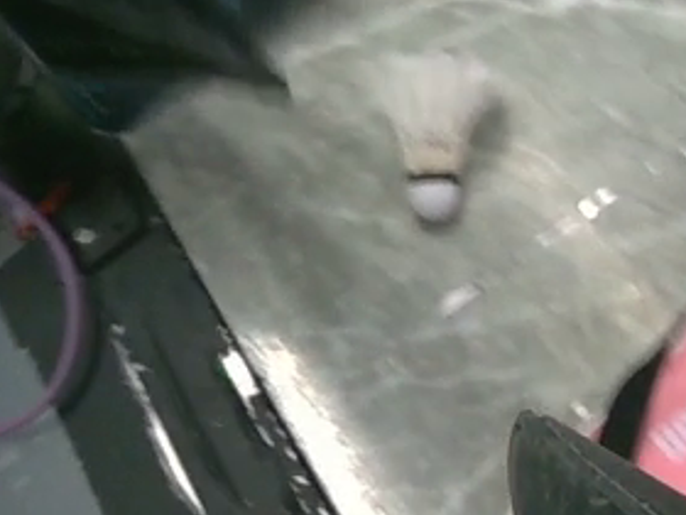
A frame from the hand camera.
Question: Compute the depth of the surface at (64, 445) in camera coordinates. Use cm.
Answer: 56.6 centimetres

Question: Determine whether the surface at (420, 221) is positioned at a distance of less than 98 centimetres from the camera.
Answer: yes

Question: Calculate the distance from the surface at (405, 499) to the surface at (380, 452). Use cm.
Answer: 2.8 centimetres

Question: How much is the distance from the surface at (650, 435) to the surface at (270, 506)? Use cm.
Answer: 20.0 centimetres

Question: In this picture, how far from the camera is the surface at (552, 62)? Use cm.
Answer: 55.2 centimetres

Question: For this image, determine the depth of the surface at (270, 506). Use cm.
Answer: 51.5 centimetres

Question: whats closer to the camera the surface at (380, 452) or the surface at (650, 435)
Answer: the surface at (650, 435)

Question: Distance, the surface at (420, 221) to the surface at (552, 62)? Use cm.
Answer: 11.5 centimetres

